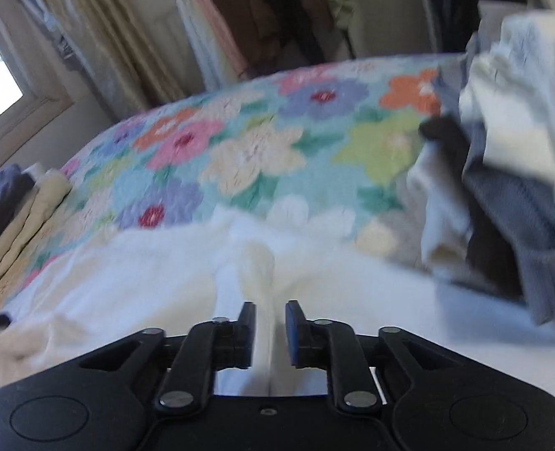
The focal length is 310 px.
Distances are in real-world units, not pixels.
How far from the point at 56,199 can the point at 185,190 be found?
0.445m

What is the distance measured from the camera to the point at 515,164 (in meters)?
0.100

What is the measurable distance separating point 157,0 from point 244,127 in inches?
47.73

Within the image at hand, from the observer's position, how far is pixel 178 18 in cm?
118.7

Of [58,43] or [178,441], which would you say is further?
[58,43]

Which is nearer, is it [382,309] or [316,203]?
[382,309]

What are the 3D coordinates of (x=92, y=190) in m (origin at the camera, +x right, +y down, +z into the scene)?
(-0.399, -0.080, 0.588)

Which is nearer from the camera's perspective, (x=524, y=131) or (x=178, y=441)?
(x=178, y=441)

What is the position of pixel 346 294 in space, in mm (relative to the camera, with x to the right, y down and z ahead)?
(50, 49, 217)

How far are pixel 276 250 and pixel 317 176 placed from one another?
111mm

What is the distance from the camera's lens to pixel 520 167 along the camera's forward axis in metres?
0.098

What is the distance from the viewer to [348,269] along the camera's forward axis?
0.771 feet

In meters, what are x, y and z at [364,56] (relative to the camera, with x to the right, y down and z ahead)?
(0.295, -0.570, 0.909)

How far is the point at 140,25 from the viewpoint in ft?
3.888

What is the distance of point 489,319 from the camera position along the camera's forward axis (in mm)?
141

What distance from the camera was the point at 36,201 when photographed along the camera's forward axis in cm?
56.6

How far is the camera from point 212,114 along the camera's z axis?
59.9 cm

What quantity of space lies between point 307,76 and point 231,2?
0.486m

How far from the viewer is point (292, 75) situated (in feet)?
2.064

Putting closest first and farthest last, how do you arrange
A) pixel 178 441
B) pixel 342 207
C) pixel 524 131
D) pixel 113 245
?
pixel 178 441 < pixel 524 131 < pixel 342 207 < pixel 113 245

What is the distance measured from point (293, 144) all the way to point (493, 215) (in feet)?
1.009

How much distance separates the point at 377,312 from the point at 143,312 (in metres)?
0.207

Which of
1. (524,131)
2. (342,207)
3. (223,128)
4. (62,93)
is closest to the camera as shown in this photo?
(524,131)
